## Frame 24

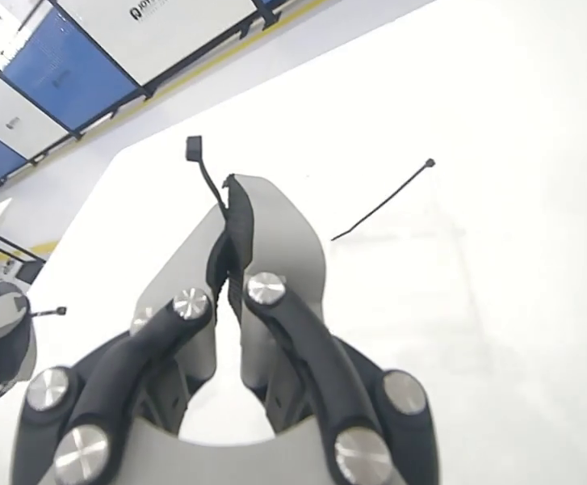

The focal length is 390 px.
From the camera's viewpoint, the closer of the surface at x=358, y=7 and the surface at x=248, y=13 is the surface at x=358, y=7.
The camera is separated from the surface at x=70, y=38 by 2.42 m.
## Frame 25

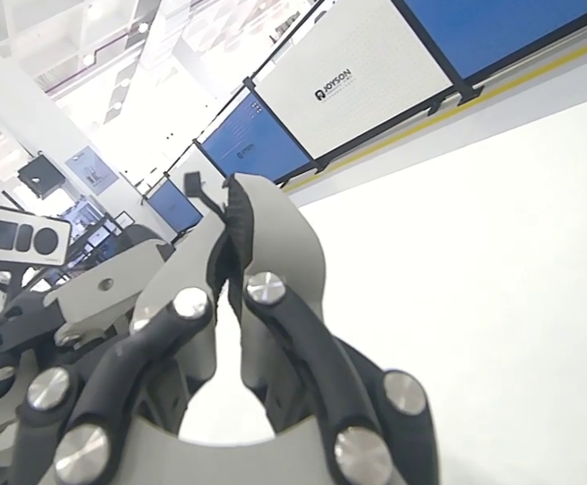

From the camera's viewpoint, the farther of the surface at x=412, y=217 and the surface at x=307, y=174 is the surface at x=307, y=174.
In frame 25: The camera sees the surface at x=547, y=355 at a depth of 0.25 m.
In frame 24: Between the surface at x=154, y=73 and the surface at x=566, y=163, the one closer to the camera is the surface at x=566, y=163.
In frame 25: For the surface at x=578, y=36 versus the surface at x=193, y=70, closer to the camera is the surface at x=578, y=36.
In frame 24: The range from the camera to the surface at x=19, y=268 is 1.95 m.
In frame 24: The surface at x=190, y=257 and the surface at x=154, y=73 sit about 3.12 m from each other.
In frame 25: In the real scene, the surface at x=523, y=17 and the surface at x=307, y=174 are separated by 1.87 m, point to point.
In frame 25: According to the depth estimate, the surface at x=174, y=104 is 6.78 m from the camera.
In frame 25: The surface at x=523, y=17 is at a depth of 1.93 m.
